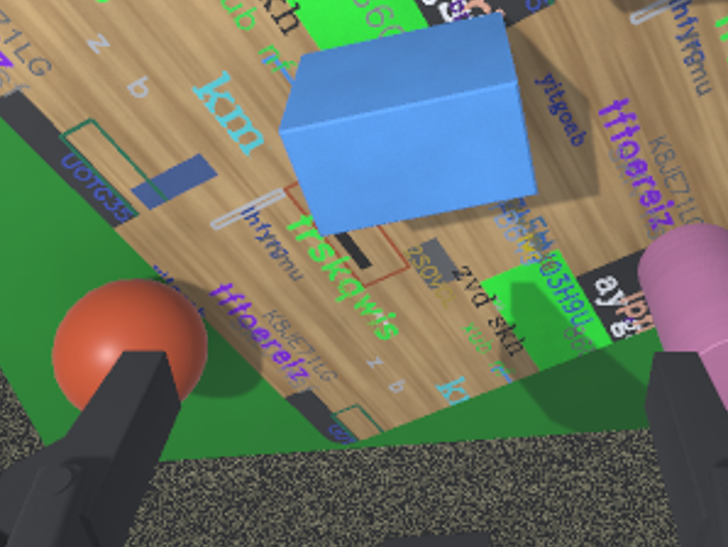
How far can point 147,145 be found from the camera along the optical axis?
29.4 cm

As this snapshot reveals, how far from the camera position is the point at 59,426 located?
0.405 m

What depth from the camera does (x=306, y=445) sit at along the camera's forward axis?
1.337ft

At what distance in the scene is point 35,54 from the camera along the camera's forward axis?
0.896ft

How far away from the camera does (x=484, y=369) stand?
36.2 centimetres

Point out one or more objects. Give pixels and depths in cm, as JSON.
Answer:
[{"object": "cylinder", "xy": [721, 316], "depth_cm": 26.0}, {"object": "ball", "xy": [128, 328], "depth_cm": 29.7}, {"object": "block", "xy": [409, 125], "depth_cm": 21.8}]

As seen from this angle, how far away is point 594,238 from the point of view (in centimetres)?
30.8
